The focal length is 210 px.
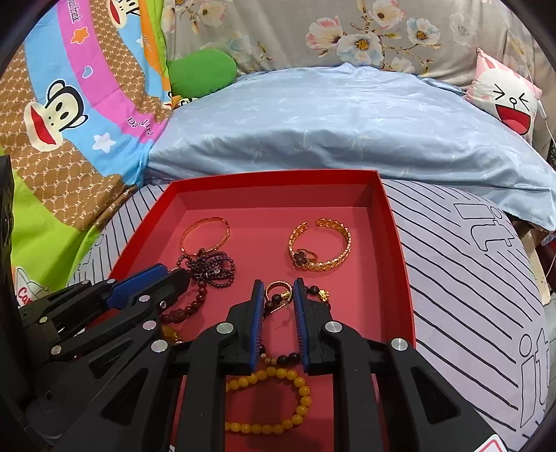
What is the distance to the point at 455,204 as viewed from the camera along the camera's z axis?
0.206 m

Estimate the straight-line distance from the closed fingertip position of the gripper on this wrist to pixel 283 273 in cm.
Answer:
5.9

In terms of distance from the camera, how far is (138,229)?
0.630 feet

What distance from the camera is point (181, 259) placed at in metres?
0.216

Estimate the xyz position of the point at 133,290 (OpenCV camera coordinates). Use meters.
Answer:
(-0.102, 0.040, 0.122)

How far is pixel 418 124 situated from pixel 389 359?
0.426 m

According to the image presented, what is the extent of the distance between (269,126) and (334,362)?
367 millimetres

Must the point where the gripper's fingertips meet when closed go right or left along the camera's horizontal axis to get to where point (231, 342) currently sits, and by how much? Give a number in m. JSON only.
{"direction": "left", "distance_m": 0.019}

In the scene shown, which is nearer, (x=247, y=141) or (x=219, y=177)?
(x=219, y=177)

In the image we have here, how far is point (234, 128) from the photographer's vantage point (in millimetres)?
366

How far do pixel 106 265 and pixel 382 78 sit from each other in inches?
40.41

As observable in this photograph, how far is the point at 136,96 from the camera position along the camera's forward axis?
1.465 feet

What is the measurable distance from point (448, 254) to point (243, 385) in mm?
215

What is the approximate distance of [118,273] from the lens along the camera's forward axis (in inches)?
6.43

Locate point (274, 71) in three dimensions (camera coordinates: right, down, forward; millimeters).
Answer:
(-22, -798, 839)

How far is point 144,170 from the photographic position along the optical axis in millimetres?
409

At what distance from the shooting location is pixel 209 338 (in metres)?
0.069

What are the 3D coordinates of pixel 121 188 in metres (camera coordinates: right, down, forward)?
(-0.336, -0.096, 0.362)

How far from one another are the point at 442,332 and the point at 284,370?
127mm

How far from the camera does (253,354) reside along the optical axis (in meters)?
0.068

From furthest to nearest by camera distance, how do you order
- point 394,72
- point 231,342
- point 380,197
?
point 394,72, point 380,197, point 231,342

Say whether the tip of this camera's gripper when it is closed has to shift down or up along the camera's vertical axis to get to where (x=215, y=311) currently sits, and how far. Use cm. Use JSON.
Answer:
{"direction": "down", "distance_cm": 3.1}

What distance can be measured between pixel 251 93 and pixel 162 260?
2.013ft

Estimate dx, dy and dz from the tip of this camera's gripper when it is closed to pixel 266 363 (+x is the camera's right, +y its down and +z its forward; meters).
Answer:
(-0.010, 0.056, 0.004)

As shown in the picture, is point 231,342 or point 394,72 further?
point 394,72

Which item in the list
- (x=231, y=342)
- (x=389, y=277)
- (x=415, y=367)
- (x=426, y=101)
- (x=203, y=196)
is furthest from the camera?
(x=426, y=101)

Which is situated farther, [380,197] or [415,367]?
[380,197]
